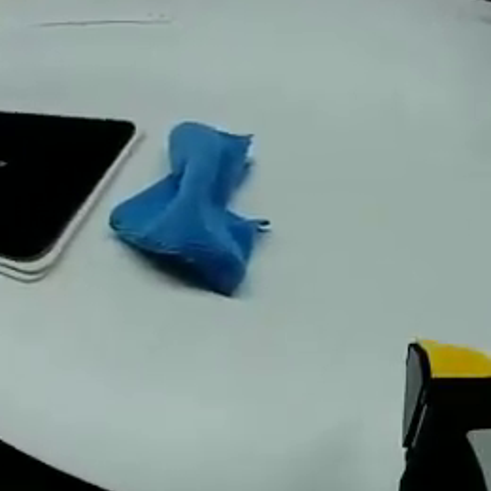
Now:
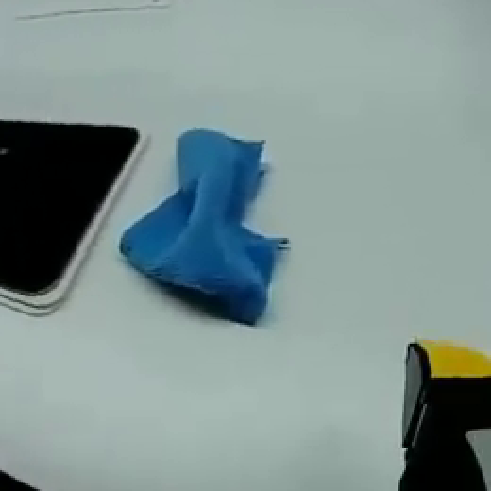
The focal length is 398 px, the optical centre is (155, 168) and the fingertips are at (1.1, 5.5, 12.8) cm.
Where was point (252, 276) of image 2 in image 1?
[229, 247]
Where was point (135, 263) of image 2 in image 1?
[122, 235]
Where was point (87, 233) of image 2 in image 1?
[80, 210]
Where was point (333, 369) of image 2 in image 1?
[310, 343]
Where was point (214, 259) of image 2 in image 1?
[195, 229]
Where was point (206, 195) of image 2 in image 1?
[193, 178]
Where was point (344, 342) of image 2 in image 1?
[322, 319]
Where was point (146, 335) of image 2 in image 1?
[128, 301]
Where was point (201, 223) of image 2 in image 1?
[185, 200]
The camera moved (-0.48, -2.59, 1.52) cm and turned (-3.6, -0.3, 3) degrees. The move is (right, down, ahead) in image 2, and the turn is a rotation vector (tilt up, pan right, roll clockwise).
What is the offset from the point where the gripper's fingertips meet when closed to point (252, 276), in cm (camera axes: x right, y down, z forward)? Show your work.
In image 1: (229, 247)
Lens distortion: small
Corrected for the turn = (229, 247) rotated by (3.6, 0.3, -3) degrees = (234, 217)
Disparity in y = 217 - 276 = -59 px
Pixels from centre = 217 - 168 = 49 px
Depth = (focal length * move down - pixels from centre * move ahead) / disparity = (398 * (-2.59) - 49 * 1.52) / (-59) = (-1030.82 - 74.48) / (-59) = -1105.3 / (-59) = 18.7 cm
Right of the camera ≈ 4.7 cm
Down from the camera ≈ 5.3 cm
Offset = (right, down, depth) - fingertips = (4.7, 5.3, 18.7) - (1.1, 5.5, 12.8) = (3.6, -0.2, 5.9) cm
Between the fingers? no
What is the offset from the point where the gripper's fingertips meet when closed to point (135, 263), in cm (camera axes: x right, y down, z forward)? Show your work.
In image 1: (122, 235)
Lens distortion: small
Corrected for the turn = (122, 235) rotated by (3.6, 0.3, -3) degrees = (127, 211)
Disparity in y = 211 - 263 = -52 px
Pixels from centre = 211 - 168 = 43 px
Depth = (focal length * move down - pixels from centre * move ahead) / disparity = (398 * (-2.59) - 43 * 1.52) / (-52) = (-1030.82 - 65.36) / (-52) = -1096.18 / (-52) = 21.1 cm
Right of the camera = (x - centre x) * depth / focal length = (135 - 155) * 21.1 / 398 = -1.1 cm
Down from the camera = (y - centre y) * depth / focal length = (263 - 168) * 21.1 / 398 = 5.0 cm
Offset = (right, down, depth) - fingertips = (-1.1, 5.0, 21.1) - (1.1, 5.5, 12.8) = (-2.2, -0.5, 8.3) cm
Between the fingers? no
